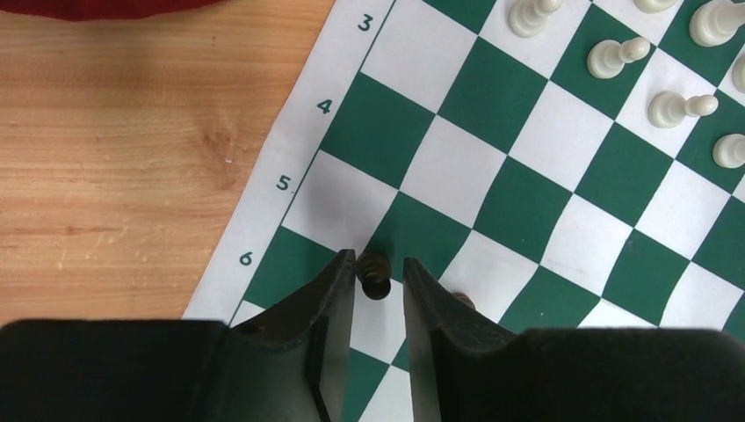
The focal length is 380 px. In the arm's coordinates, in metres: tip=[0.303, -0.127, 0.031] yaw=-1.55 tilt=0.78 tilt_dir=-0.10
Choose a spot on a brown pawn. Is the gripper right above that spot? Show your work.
Brown pawn: pixel (373, 264)
Going straight down, the gripper lands at: (375, 257)
Error right in the picture ~ -0.001 m
Error up in the picture ~ -0.003 m
Picture right, in the arm's axes = (cos(yaw), sin(yaw)) = (cos(-1.55), sin(-1.55)) = (0.021, -1.000)
Picture up, in the arm's axes = (-sin(yaw), cos(yaw)) = (1.000, 0.021)
Move = error right * picture right + error up * picture up = -0.001 * (0.021, -1.000) + (-0.003) * (1.000, 0.021) = (-0.003, 0.001) m
Goal = tip + move = (0.303, -0.127) + (-0.003, 0.001) = (0.300, -0.126) m
Length of the move = sqrt((-0.003)**2 + 0.001**2) = 0.003 m
Lined up (within 0.02 m)? 0.003 < 0.02, so yes
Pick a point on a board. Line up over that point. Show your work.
Board: pixel (469, 158)
Going straight down, the gripper lands at: (375, 257)
Error right in the picture ~ 0.041 m
Error up in the picture ~ 0.041 m
Picture right, in the arm's axes = (cos(yaw), sin(yaw)) = (cos(-1.55), sin(-1.55)) = (0.021, -1.000)
Picture up, in the arm's axes = (-sin(yaw), cos(yaw)) = (1.000, 0.021)
Move = error right * picture right + error up * picture up = 0.041 * (0.021, -1.000) + 0.041 * (1.000, 0.021) = (0.042, -0.040) m
Goal = tip + move = (0.303, -0.127) + (0.042, -0.040) = (0.345, -0.167) m
Length of the move = sqrt(0.042**2 + (-0.040)**2) = 0.058 m
Already lined up (within 0.02 m)? 0.058 >= 0.02, so no
